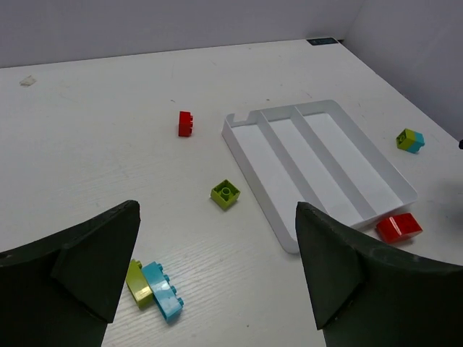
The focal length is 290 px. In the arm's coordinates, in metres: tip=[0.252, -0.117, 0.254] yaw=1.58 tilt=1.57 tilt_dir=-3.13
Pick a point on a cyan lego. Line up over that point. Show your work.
Cyan lego: at (169, 303)
Spot straight below the gripper: (182, 318)
Offset right in the picture ~ -0.017 m
Offset up in the picture ~ 0.008 m
Picture right, in the arm's axes = (cos(yaw), sin(yaw)) = (cos(1.58), sin(1.58)) = (-0.009, 1.000)
Picture up, in the arm's axes = (-sin(yaw), cos(yaw)) = (-1.000, -0.009)
Move = offset right * picture right + offset up * picture up = -0.017 * (-0.009, 1.000) + 0.008 * (-1.000, -0.009) = (-0.008, -0.017) m
Target = tip + move = (0.252, -0.117) + (-0.008, -0.017) = (0.244, -0.134) m
Distance to move = sqrt((-0.008)**2 + (-0.017)**2) = 0.019 m
Lined up before moving (within 0.02 m)? 0.019 < 0.02, so yes
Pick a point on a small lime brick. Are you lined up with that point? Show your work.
Small lime brick: at (226, 194)
Spot straight below the gripper: (182, 318)
Offset right in the picture ~ 0.046 m
Offset up in the picture ~ 0.168 m
Picture right, in the arm's axes = (cos(yaw), sin(yaw)) = (cos(1.58), sin(1.58)) = (-0.009, 1.000)
Picture up, in the arm's axes = (-sin(yaw), cos(yaw)) = (-1.000, -0.009)
Move = offset right * picture right + offset up * picture up = 0.046 * (-0.009, 1.000) + 0.168 * (-1.000, -0.009) = (-0.168, 0.044) m
Target = tip + move = (0.252, -0.117) + (-0.168, 0.044) = (0.084, -0.073) m
Distance to move = sqrt((-0.168)**2 + 0.044**2) = 0.174 m
Lined up (within 0.02 m)? 0.174 >= 0.02, so no
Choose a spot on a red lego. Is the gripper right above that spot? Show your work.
Red lego: at (398, 228)
Spot straight below the gripper: (182, 318)
Offset right in the picture ~ 0.311 m
Offset up in the picture ~ 0.132 m
Picture right, in the arm's axes = (cos(yaw), sin(yaw)) = (cos(1.58), sin(1.58)) = (-0.009, 1.000)
Picture up, in the arm's axes = (-sin(yaw), cos(yaw)) = (-1.000, -0.009)
Move = offset right * picture right + offset up * picture up = 0.311 * (-0.009, 1.000) + 0.132 * (-1.000, -0.009) = (-0.135, 0.310) m
Target = tip + move = (0.252, -0.117) + (-0.135, 0.310) = (0.117, 0.193) m
Distance to move = sqrt((-0.135)**2 + 0.310**2) = 0.338 m
Lined up (within 0.02 m)? 0.338 >= 0.02, so no
